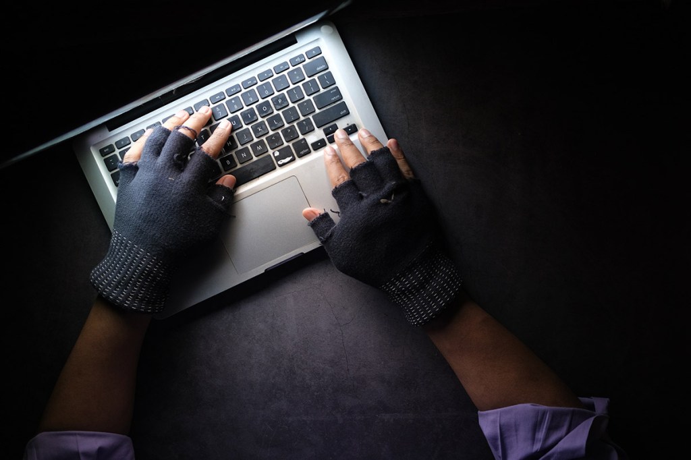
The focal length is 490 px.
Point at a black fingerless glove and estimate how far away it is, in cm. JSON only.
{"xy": [159, 220], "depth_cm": 53.2}
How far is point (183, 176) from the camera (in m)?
0.535
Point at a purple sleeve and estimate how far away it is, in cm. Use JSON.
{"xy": [550, 431], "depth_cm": 51.8}
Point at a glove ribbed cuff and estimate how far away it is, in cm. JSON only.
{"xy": [132, 277], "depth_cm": 53.2}
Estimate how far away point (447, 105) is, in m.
0.585
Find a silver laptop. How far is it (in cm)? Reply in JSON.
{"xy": [254, 152], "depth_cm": 54.3}
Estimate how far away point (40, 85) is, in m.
0.543
